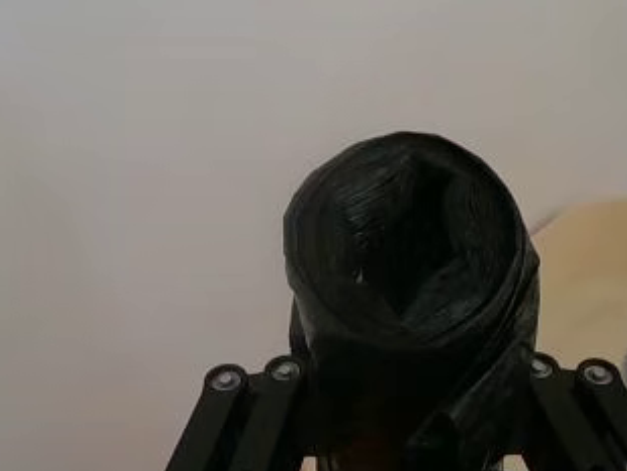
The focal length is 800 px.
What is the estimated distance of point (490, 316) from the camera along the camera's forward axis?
0.133 meters

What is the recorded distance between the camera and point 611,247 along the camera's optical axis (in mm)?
605

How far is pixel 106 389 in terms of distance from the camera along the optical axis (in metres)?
0.330

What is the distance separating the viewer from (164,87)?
317 millimetres

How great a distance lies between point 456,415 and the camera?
13.3 centimetres

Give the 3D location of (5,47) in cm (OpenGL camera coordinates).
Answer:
(-9.9, 6.1, -26.5)

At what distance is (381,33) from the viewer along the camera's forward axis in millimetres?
398

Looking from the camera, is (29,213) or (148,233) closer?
(29,213)

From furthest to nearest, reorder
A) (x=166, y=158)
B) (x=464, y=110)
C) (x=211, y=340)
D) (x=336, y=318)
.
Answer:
(x=464, y=110) > (x=211, y=340) > (x=166, y=158) > (x=336, y=318)

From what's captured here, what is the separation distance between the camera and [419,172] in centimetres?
14.6

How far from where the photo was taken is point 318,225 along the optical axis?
143 mm

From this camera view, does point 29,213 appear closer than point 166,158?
Yes

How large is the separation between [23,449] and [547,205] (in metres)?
0.388

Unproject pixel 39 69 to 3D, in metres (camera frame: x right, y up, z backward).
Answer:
(-0.092, 0.056, -0.276)

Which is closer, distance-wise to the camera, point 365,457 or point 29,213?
point 365,457

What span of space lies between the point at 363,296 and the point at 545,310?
1.537 feet

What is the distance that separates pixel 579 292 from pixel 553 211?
0.252 feet

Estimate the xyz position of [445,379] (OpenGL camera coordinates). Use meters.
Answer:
(0.023, -0.024, -0.134)

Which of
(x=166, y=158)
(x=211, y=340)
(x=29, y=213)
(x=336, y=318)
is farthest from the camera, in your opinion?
(x=211, y=340)

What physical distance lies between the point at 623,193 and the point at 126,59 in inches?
18.44

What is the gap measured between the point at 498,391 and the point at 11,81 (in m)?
0.201

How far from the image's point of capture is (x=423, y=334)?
132 mm

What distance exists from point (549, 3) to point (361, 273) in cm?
39.3
